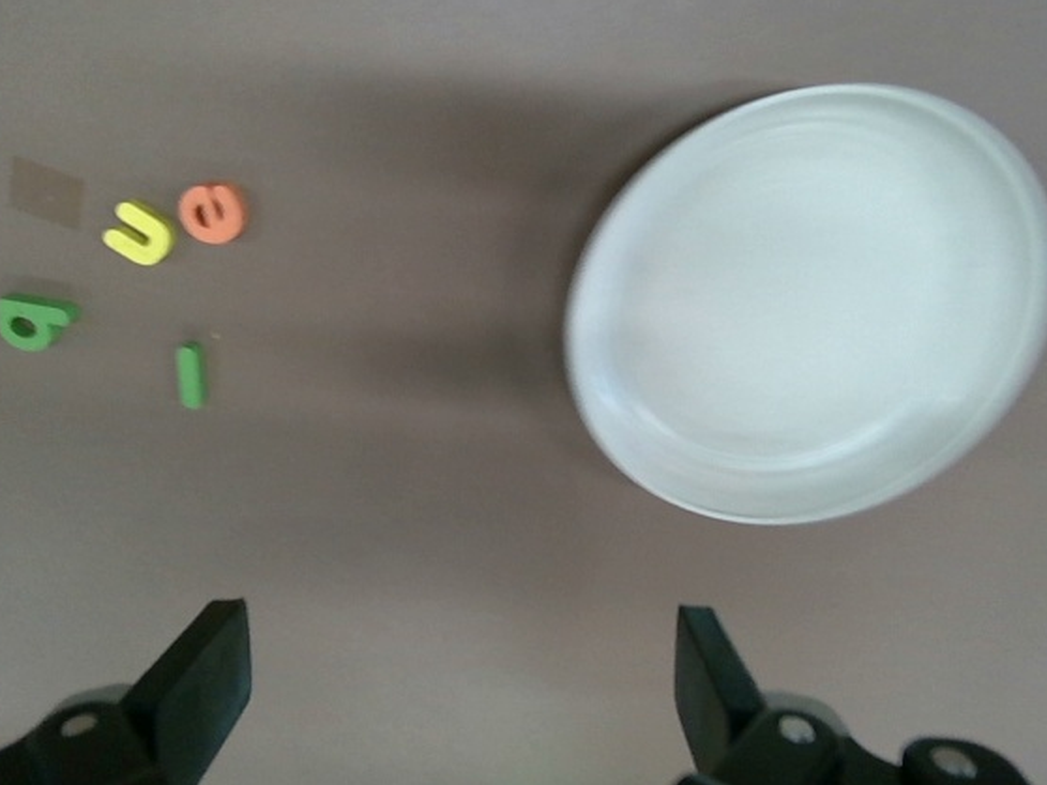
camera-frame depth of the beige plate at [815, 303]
About 319 mm

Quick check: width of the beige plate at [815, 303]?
About 200 mm

